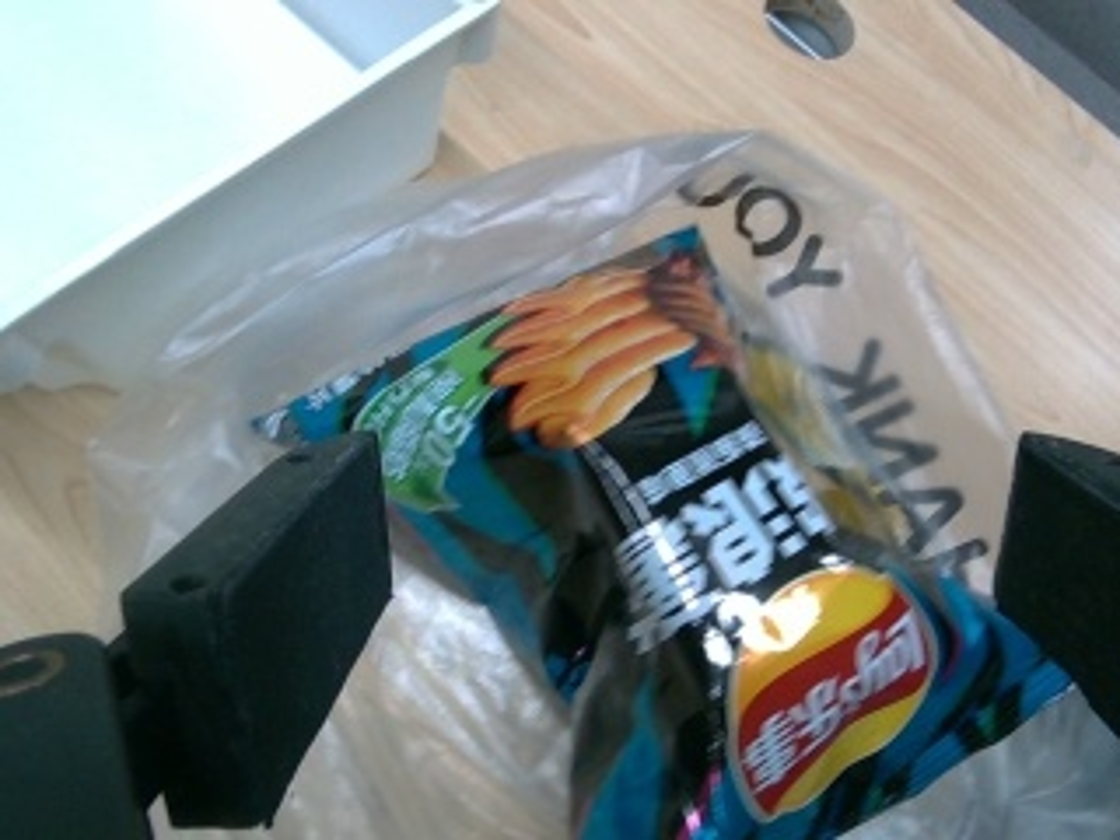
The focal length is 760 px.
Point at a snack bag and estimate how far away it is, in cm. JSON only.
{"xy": [635, 484], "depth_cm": 17.2}
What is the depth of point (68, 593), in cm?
22.8
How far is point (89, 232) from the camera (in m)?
0.263
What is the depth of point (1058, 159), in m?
0.392
